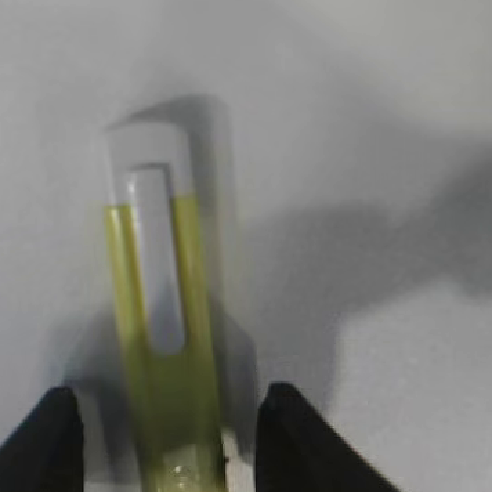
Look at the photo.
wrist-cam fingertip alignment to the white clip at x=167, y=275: 0.0 cm to the right and 2.7 cm up
